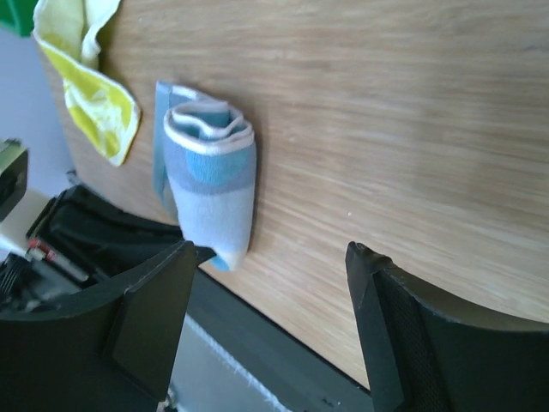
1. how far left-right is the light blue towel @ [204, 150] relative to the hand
About 4.3 cm to the left, I think.
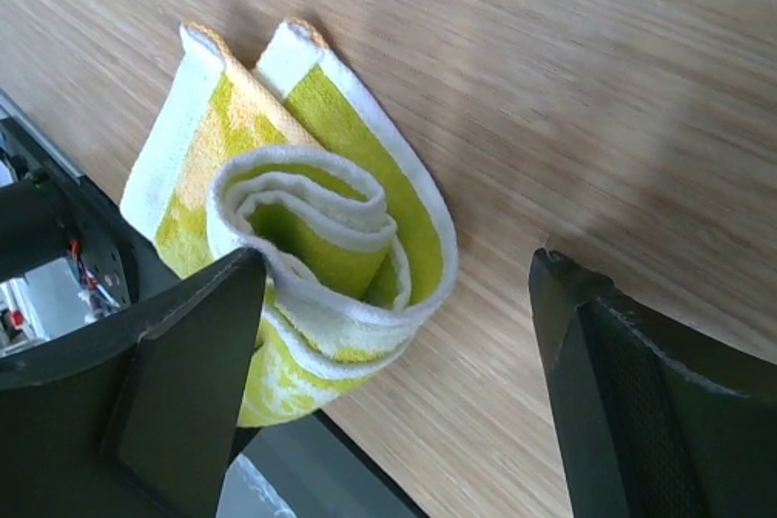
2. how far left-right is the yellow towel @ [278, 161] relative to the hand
About 3.4 cm to the left, I think.
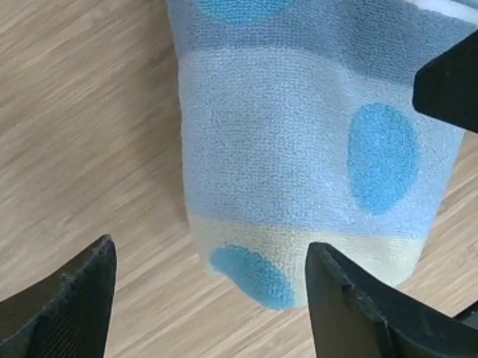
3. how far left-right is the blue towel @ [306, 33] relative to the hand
About 3.2 cm to the right, I think.
